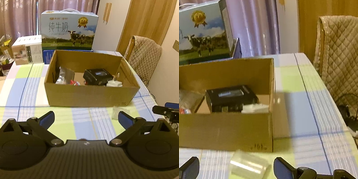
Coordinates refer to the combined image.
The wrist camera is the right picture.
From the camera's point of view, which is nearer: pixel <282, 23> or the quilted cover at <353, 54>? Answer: The quilted cover at <353, 54>.
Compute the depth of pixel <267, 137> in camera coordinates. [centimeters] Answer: 32 cm.
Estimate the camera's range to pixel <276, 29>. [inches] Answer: 58 in.
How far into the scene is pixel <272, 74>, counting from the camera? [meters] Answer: 0.38 m.
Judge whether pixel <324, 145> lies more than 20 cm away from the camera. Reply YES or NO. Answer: YES.
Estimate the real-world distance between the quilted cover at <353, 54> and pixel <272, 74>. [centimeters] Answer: 52 cm.
